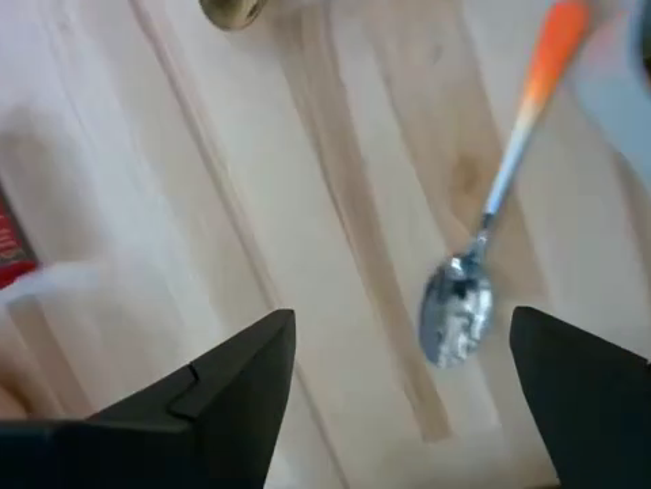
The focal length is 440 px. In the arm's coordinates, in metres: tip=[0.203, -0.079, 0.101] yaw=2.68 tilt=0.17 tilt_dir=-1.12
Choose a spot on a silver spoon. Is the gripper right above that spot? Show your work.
Silver spoon: at (459, 292)
Going straight down, the gripper lands at: (417, 230)
Error right in the image ≈ 0.022 m
Error up in the image ≈ -0.028 m
Image right, in the arm's axes = (cos(yaw), sin(yaw)) = (cos(2.68), sin(2.68)) = (-0.895, 0.445)
Image up, in the arm's axes = (-sin(yaw), cos(yaw)) = (-0.445, -0.895)
Move = error right · image right + error up · image up = 0.022 · (-0.895, 0.445) + (-0.028) · (-0.445, -0.895) = (-0.007, 0.035) m
Target = tip + move = (0.203, -0.079) + (-0.007, 0.035) = (0.196, -0.044) m
Length of the move = √((-0.007)² + 0.035²) = 0.036 m
Lined up (within 0.02 m)? 0.036 ≥ 0.02, so no
